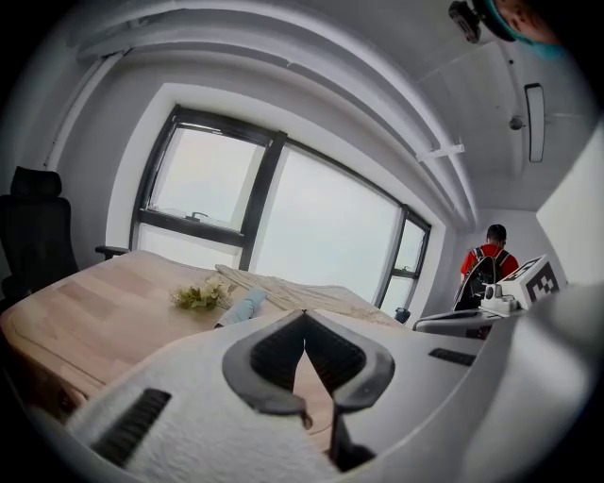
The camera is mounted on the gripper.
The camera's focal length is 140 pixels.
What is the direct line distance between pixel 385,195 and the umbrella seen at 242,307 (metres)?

In the real scene, pixel 385,195 and the umbrella seen at 242,307 are separated by 1.730 metres, point to point.

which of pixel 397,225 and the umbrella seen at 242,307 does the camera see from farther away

Of the pair pixel 397,225 and the umbrella seen at 242,307, the one farther out is pixel 397,225.

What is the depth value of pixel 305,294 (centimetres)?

Pixel 305,294 lies at roughly 71.0 centimetres from the camera.

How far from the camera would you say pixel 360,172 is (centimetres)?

Pixel 360,172 is at a depth of 126.0 centimetres.

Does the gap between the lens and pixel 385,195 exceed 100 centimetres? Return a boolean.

true

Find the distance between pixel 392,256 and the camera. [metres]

Pixel 392,256 lies at roughly 1.635 metres from the camera.

